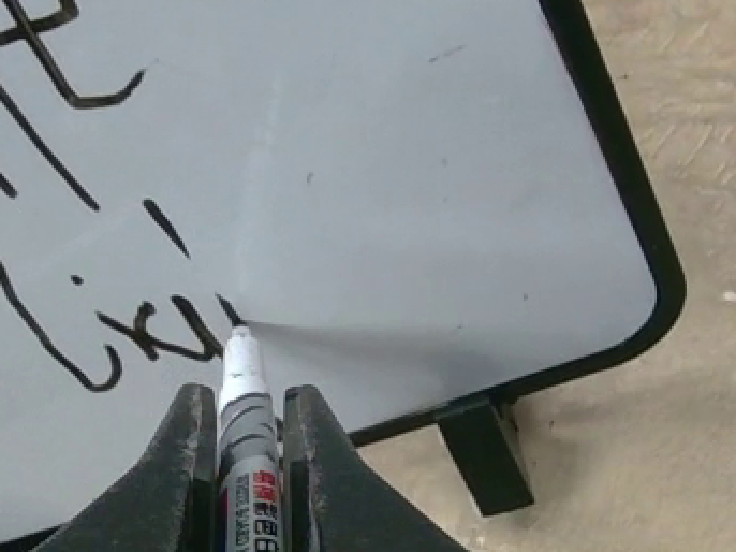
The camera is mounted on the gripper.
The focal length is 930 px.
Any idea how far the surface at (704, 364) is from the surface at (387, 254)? 8.6 centimetres
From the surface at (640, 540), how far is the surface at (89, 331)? 13.3 centimetres
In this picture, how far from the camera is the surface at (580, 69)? 16.3 centimetres
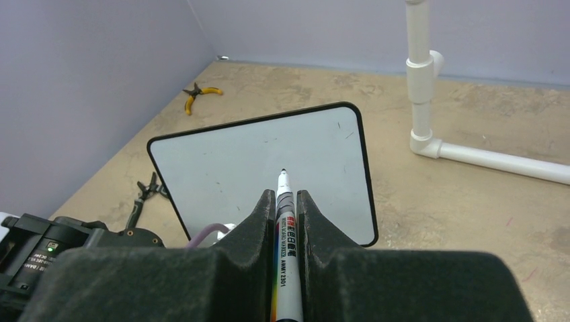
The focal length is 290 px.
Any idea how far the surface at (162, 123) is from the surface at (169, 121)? 2.1 centimetres
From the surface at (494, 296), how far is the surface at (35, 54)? 87.2 centimetres
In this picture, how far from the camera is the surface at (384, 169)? 51.1 centimetres
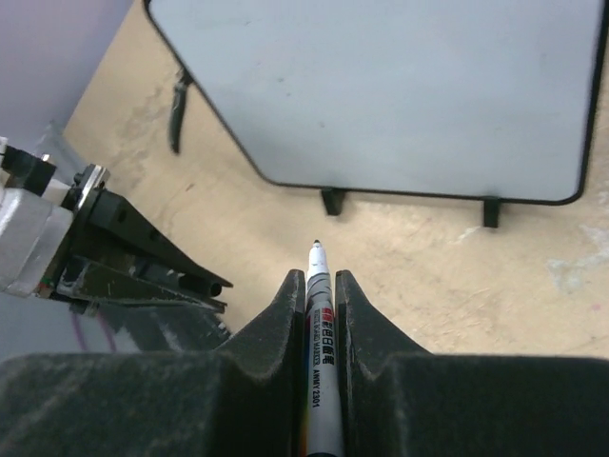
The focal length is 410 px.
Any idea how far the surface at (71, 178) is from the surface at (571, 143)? 69.8 centimetres
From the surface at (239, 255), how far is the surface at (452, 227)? 24.1 centimetres
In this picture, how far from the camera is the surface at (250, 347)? 9.3 centimetres
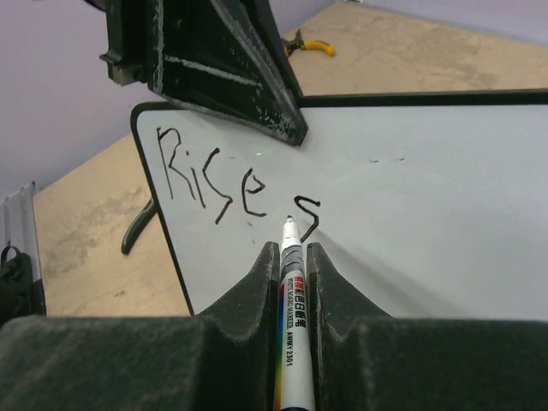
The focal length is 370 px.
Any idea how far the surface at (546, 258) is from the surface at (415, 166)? 7.1 centimetres
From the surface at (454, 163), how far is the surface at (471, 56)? 44.1 centimetres
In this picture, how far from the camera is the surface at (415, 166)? 16.9 centimetres
